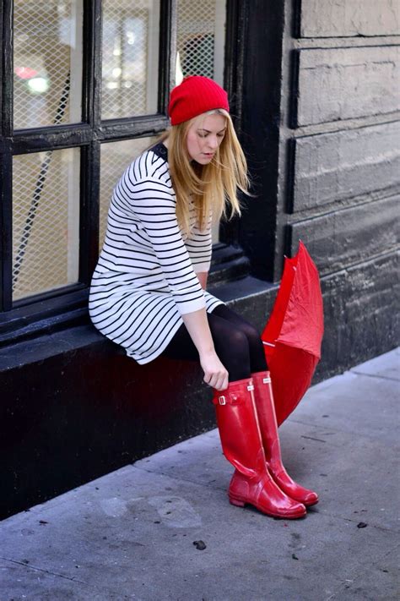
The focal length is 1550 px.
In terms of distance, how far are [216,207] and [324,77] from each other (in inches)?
64.4

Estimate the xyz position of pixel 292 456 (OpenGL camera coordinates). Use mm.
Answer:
(389, -657, -6520)

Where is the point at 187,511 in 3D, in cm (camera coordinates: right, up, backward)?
(-5, -78, -571)

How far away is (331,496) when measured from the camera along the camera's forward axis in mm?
5964

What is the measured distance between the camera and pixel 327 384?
7.94 meters

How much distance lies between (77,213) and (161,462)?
3.57 feet

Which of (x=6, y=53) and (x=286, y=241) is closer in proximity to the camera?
(x=6, y=53)

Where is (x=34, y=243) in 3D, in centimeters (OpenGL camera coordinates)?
(-64, 22, -596)

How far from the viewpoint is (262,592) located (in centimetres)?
487

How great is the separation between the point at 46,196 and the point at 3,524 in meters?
1.30

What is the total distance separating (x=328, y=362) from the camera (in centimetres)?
798

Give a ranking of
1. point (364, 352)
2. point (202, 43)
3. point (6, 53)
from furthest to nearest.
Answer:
point (364, 352) > point (202, 43) > point (6, 53)

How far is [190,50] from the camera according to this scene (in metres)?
6.77

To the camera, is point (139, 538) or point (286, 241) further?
point (286, 241)

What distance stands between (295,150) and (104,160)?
4.08 feet

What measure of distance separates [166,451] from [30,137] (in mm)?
1607

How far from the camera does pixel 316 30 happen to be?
714cm

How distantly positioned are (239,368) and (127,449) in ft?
2.87

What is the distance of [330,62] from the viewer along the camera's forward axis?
289 inches

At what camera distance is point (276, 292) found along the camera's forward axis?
7.26 meters

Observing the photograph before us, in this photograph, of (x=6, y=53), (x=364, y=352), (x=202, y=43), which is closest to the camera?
(x=6, y=53)

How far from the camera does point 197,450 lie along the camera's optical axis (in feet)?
21.6

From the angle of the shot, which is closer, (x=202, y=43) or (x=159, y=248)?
(x=159, y=248)
